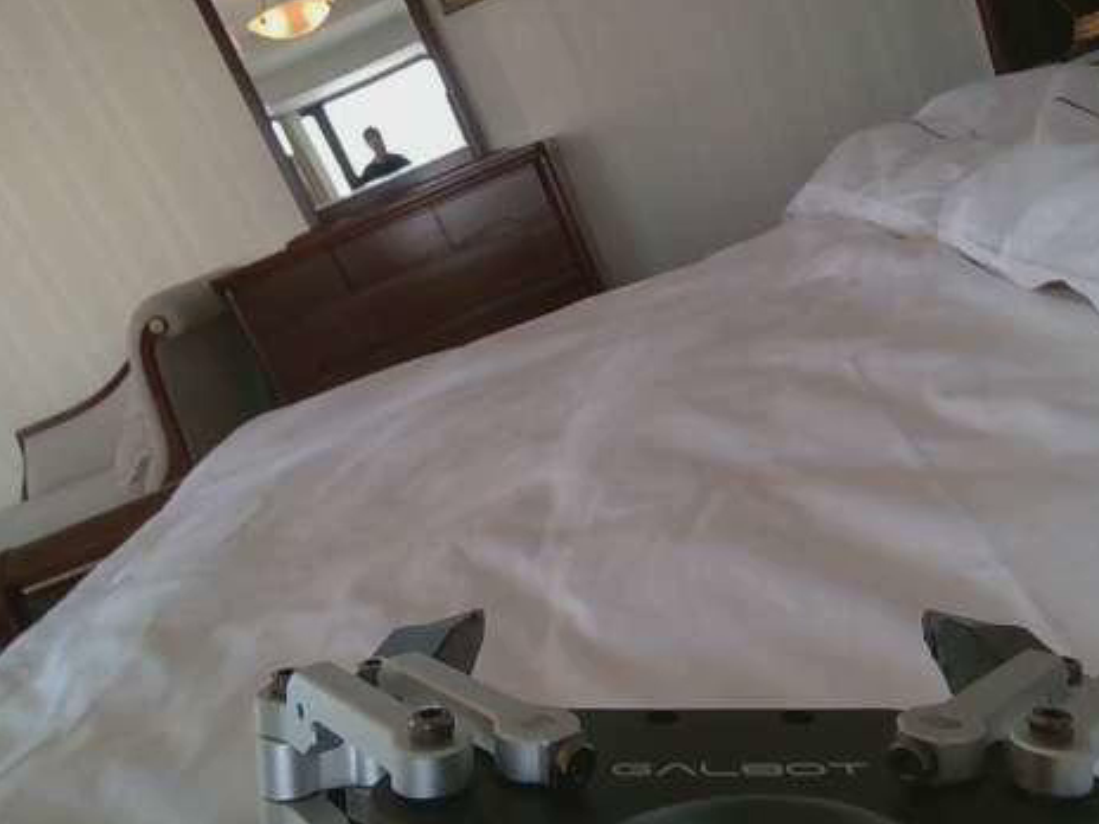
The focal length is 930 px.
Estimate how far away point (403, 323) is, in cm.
303.4
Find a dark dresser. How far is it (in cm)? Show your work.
Pixel: (470, 254)
Edges: (246, 335), (571, 214)
Span in the image = √((571 - 246)² + (335 - 214)²) = 347 px
Real span ≈ 113.3 cm
Distance from the camera = focal length × real span / span in the image = 930 × 113.3 / 347 = 303.7 cm
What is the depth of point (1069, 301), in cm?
72.6
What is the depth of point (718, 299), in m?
1.114
